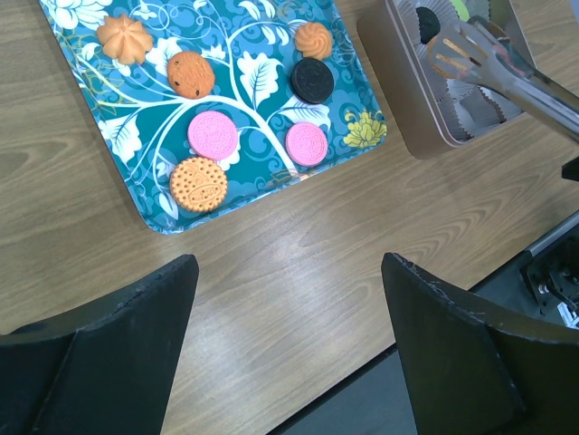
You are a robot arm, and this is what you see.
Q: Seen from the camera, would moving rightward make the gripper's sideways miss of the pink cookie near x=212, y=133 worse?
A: yes
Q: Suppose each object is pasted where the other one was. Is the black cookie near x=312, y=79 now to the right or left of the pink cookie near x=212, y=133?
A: left
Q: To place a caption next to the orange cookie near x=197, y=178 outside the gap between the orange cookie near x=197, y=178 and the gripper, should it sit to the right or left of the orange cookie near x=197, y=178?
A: left
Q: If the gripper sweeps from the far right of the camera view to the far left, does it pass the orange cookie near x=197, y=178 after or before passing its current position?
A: after
